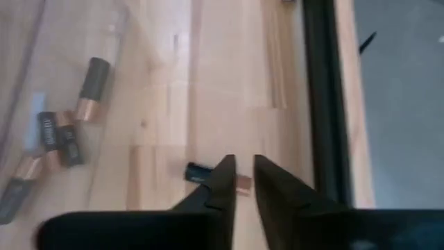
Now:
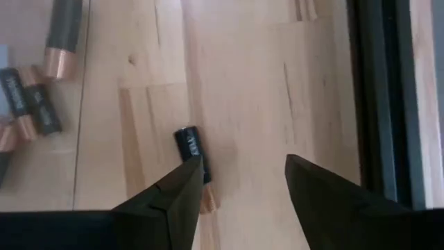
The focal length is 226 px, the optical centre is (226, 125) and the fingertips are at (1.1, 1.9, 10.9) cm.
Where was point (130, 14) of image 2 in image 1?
[146, 88]
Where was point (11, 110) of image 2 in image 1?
[43, 145]
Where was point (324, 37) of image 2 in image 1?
[291, 122]
